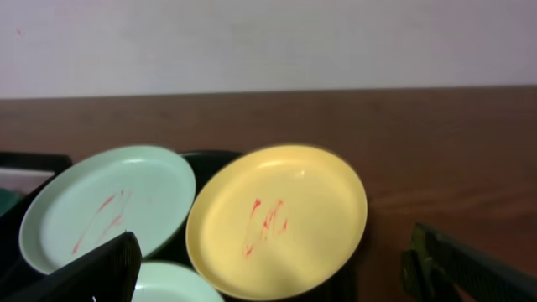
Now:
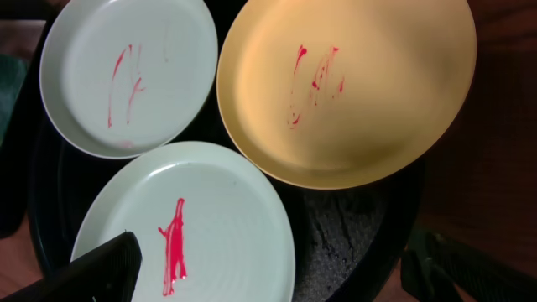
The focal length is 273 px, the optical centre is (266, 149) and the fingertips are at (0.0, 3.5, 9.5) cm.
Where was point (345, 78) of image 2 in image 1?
[287, 220]
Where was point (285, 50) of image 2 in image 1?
[245, 202]
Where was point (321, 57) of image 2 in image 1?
[271, 207]
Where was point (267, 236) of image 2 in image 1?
out of view
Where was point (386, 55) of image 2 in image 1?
[315, 206]
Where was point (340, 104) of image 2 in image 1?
[283, 238]
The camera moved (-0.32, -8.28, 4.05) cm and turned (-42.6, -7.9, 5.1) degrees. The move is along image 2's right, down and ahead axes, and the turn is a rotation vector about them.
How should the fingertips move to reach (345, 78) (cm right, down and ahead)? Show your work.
In image 1: (287, 220)
Lens distortion: small
Without the rotation = (287, 220) rotated by (42.6, 7.9, -5.1) degrees = (328, -2)
Shift in y = -2 - 78 = -80 px
Pixels from centre = -2 - 149 = -151 px
Depth = (focal length * move down - pixels from centre * move ahead) / shift = (273 * (-8.28) - (-151) * 4.05) / (-80) = (-2260.44 - (-611.55)) / (-80) = -1648.89 / (-80) = 20.6 cm
Right of the camera = (x - centre x) * depth / focal length = (345 - 266) * 20.6 / 273 = 6.0 cm
Down from the camera = (y - centre y) * depth / focal length = (78 - 149) * 20.6 / 273 = -5.4 cm
Offset = (right, down, depth) - fingertips = (6.0, -5.4, 20.6) - (0.0, 3.5, 9.5) = (6.0, -8.9, 11.1) cm
Between the fingers? no
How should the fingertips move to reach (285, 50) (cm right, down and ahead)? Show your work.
In image 1: (245, 202)
Lens distortion: small
Without the rotation = (245, 202) rotated by (42.6, 7.9, -5.1) degrees = (279, -19)
Shift in y = -19 - 50 = -69 px
Pixels from centre = -19 - 149 = -168 px
Depth = (focal length * move down - pixels from centre * move ahead) / shift = (273 * (-8.28) - (-168) * 4.05) / (-69) = (-2260.44 - (-680.4)) / (-69) = -1580.04 / (-69) = 22.9 cm
Right of the camera = (x - centre x) * depth / focal length = (285 - 266) * 22.9 / 273 = 1.6 cm
Down from the camera = (y - centre y) * depth / focal length = (50 - 149) * 22.9 / 273 = -8.3 cm
Offset = (right, down, depth) - fingertips = (1.6, -8.3, 22.9) - (0.0, 3.5, 9.5) = (1.6, -11.8, 13.4) cm
Between the fingers? no
